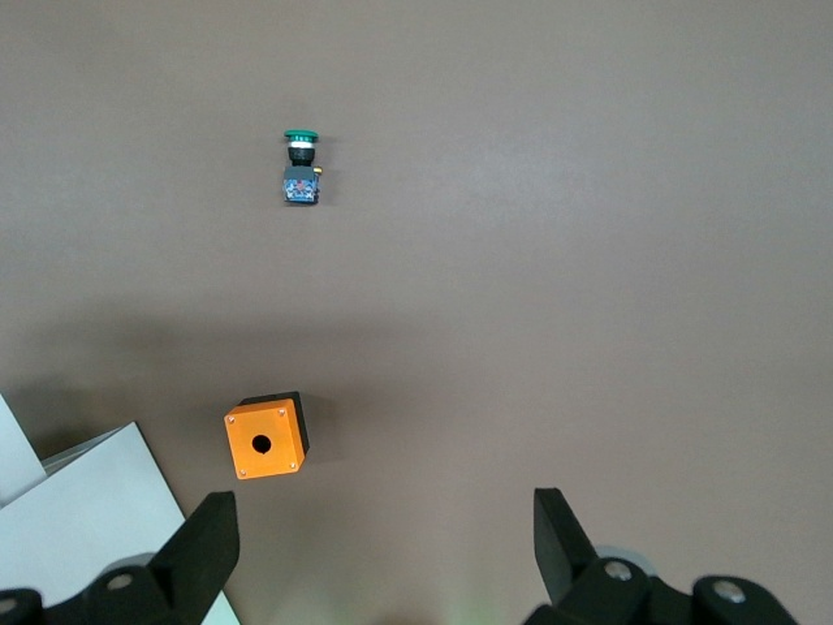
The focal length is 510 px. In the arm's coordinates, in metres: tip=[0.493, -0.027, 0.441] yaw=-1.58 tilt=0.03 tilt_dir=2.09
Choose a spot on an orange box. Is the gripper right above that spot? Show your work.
Orange box: pixel (264, 429)
Going straight down, the gripper lands at: (417, 314)
Offset right in the image ≈ -0.174 m
Offset up in the image ≈ -0.121 m
Image right, in the arm's axes = (cos(yaw), sin(yaw)) = (cos(-1.58), sin(-1.58)) = (-0.009, -1.000)
Image up, in the arm's axes = (-sin(yaw), cos(yaw)) = (1.000, -0.009)
Move = offset right × image right + offset up × image up = -0.174 × (-0.009, -1.000) + (-0.121) × (1.000, -0.009) = (-0.119, 0.175) m
Target = tip + move = (0.493, -0.027) + (-0.119, 0.175) = (0.374, 0.148) m
Length of the move = √((-0.119)² + 0.175²) = 0.212 m
Lined up (within 0.02 m)? 0.212 ≥ 0.02, so no
